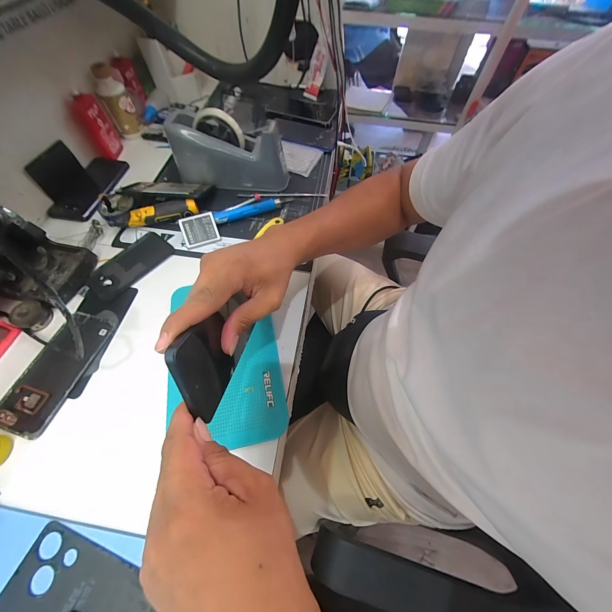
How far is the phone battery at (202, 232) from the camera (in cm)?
43.0
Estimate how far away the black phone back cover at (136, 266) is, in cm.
41.0
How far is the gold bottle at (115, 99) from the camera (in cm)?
53.3
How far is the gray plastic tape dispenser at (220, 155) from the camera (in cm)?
46.5
